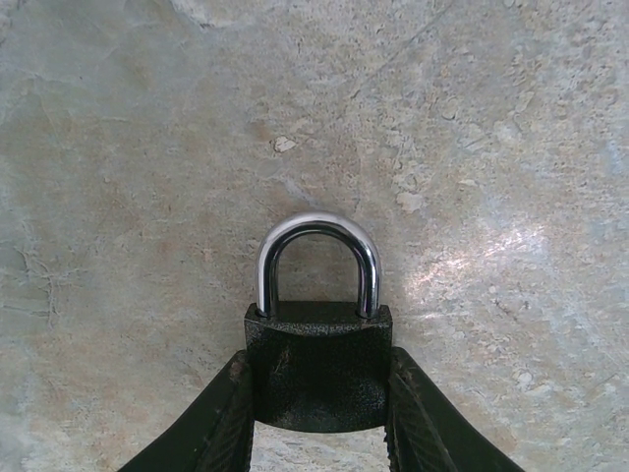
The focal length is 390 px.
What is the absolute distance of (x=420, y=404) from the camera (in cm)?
6.6

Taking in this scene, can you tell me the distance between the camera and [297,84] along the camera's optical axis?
7.5cm

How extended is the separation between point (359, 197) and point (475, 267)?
3.2cm

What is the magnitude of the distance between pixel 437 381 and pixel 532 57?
77mm

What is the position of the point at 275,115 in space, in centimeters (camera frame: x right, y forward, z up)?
(-0.8, 7.7, 2.4)

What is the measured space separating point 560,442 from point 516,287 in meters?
0.05

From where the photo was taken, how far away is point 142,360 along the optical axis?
0.313 feet

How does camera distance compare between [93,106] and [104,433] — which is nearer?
[93,106]

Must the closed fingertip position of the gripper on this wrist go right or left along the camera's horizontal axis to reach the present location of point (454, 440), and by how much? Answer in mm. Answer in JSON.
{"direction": "right", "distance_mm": 19}

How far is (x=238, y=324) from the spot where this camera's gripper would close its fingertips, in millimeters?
23

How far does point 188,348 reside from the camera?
0.09 meters

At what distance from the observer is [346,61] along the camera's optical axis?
74mm

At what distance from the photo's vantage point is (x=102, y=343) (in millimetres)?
93

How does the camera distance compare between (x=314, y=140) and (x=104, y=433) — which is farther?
(x=104, y=433)

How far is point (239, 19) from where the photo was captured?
2.80 inches

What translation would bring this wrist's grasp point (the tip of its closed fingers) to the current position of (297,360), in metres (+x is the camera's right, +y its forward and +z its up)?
(-0.005, -0.013, 0.007)

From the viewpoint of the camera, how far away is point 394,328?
0.09m

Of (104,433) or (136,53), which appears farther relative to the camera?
(104,433)

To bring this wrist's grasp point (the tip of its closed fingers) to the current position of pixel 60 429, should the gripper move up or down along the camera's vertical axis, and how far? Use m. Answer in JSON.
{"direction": "down", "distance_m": 0.018}

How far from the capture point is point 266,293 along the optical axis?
0.08 m

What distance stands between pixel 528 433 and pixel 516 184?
72 mm

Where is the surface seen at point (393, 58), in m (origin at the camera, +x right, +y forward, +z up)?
(0.015, 0.074, 0.035)

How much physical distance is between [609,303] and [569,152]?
1.60 inches

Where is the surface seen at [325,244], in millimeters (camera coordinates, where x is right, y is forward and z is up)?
(3, 86, -1)
